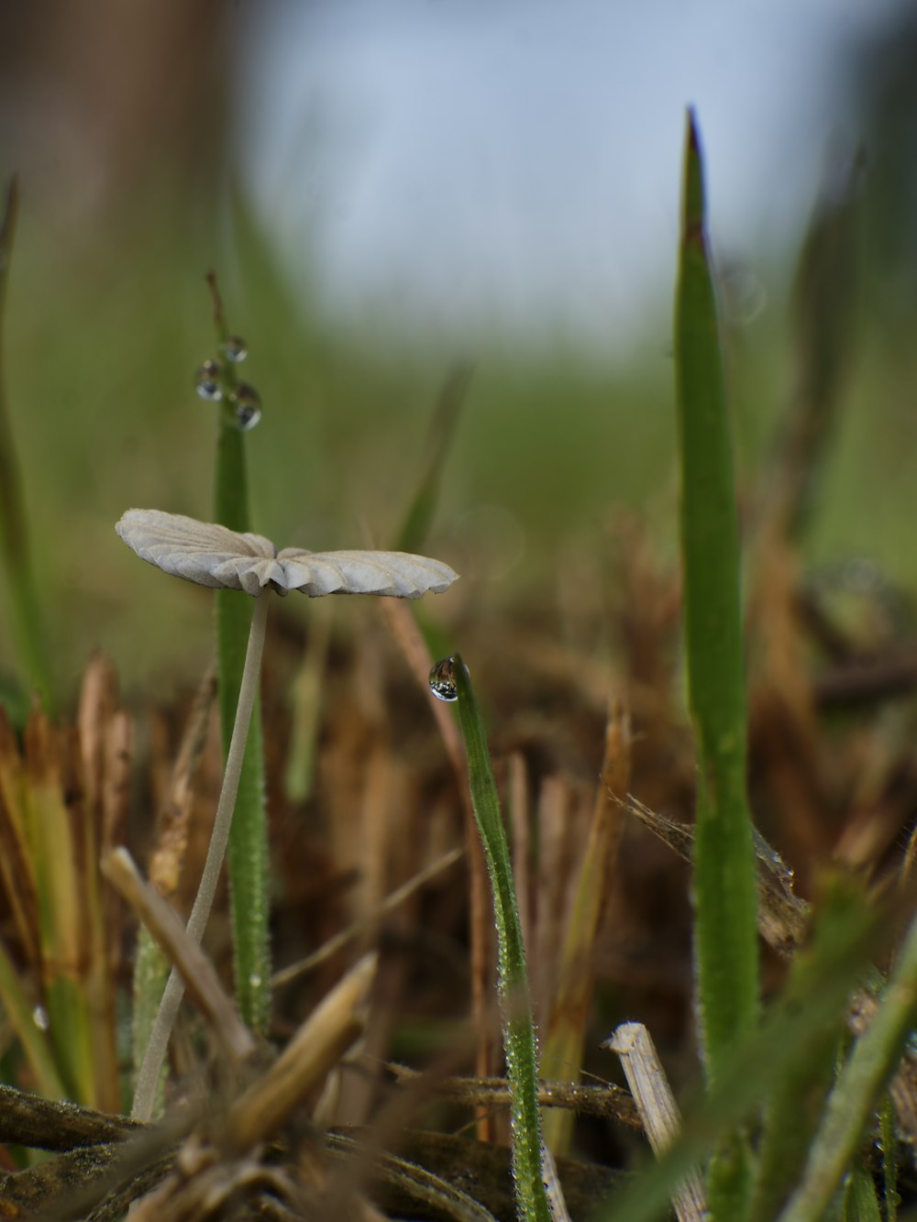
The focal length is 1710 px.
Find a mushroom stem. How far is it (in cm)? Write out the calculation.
Location: (212, 866)
Edge pixels: (142, 1119), (267, 599)
Apparent size = √((267 - 142)² + (1119 - 599)²) = 535 px
Physical size ≈ 3.1 cm
Depth = focal length · physical size / apparent size = 1710 · 3.1 / 535 = 9.9 cm
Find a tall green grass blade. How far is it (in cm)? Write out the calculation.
Location: (712, 648)
Edge pixels: (690, 113), (712, 1081)
Apparent size = √((712 - 690)² + (1081 - 113)²) = 968 px
Physical size ≈ 5.3 cm
Depth = focal length · physical size / apparent size = 1710 · 5.3 / 968 = 9.4 cm
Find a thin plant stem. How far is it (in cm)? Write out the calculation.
Location: (231, 670)
Edge pixels: (213, 279), (262, 1030)
Apparent size = √((262 - 213)² + (1030 - 279)²) = 753 px
Physical size ≈ 5.1 cm
Depth = focal length · physical size / apparent size = 1710 · 5.1 / 753 = 11.6 cm
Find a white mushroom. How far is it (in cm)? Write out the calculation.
Location: (252, 578)
Edge pixels: (139, 1116), (271, 544)
Apparent size = √((271 - 139)² + (1116 - 544)²) = 587 px
Physical size ≈ 3.2 cm
Depth = focal length · physical size / apparent size = 1710 · 3.2 / 587 = 9.3 cm
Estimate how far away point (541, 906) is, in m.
0.129
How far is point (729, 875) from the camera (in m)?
0.091
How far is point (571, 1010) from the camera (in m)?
0.117
